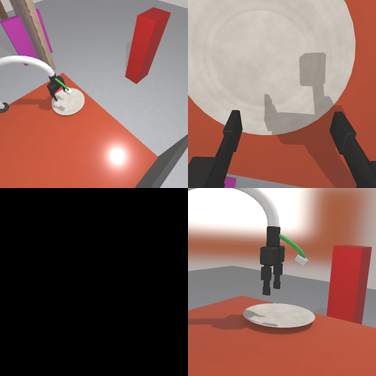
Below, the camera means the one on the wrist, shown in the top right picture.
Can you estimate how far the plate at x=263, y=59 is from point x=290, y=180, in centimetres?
34.2cm
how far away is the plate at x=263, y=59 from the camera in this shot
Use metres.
0.221m
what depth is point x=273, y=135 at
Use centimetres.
30.9cm
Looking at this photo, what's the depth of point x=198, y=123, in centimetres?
29.2cm
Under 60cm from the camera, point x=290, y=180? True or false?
true
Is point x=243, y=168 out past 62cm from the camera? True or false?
false
